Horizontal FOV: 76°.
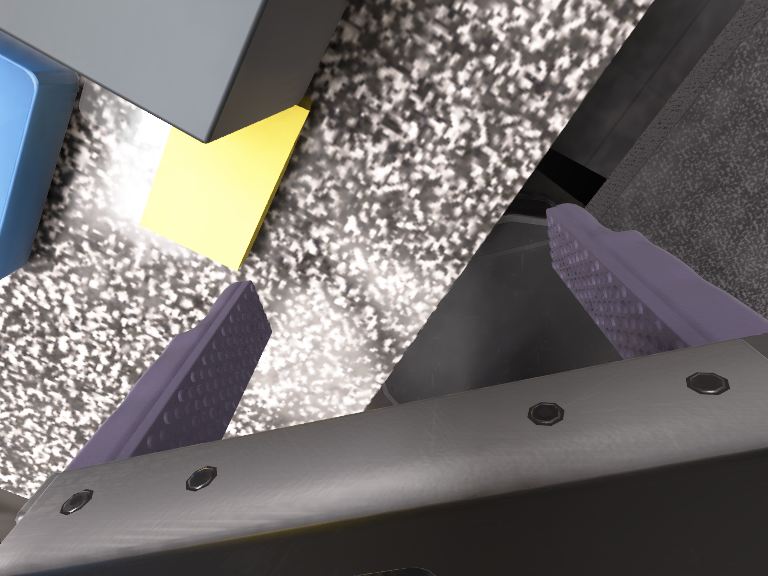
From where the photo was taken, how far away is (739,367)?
0.065 m

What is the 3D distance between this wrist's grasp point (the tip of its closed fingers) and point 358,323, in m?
0.261

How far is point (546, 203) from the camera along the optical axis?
3.515 feet

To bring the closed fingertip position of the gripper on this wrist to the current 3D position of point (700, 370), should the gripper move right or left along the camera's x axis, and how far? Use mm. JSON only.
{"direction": "right", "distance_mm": 36}

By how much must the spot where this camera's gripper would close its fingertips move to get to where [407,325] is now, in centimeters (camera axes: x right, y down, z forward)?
(1.5, 3.9, 25.7)

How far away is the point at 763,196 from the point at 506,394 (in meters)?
0.776

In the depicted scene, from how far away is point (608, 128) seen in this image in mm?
1110

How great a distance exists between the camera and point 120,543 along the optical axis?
0.213ft

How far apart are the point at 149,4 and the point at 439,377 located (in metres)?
1.000

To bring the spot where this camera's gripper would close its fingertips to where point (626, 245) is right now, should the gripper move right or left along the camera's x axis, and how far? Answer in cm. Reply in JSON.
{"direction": "right", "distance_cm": 5.8}

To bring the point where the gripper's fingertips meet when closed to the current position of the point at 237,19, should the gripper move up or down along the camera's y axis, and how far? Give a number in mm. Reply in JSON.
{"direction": "up", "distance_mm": 86}

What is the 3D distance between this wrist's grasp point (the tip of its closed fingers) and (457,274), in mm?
242

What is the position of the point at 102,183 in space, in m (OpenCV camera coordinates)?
(-0.226, -0.084, 0.394)

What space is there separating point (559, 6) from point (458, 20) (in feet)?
0.226

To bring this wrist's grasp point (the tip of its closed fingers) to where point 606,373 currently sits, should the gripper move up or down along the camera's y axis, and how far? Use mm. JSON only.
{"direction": "down", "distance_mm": 18}

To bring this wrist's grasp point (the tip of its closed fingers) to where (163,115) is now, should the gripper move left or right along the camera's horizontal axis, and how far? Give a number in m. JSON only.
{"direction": "left", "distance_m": 0.087}

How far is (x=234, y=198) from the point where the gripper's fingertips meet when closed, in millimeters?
224

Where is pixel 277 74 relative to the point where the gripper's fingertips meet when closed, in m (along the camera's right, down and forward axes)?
(-0.058, -0.098, 0.053)

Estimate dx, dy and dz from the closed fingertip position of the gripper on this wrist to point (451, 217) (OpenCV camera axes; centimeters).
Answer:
(4.9, -5.2, 21.4)

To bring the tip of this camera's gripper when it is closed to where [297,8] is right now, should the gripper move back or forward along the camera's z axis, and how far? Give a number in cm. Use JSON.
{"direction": "forward", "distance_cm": 2.4}
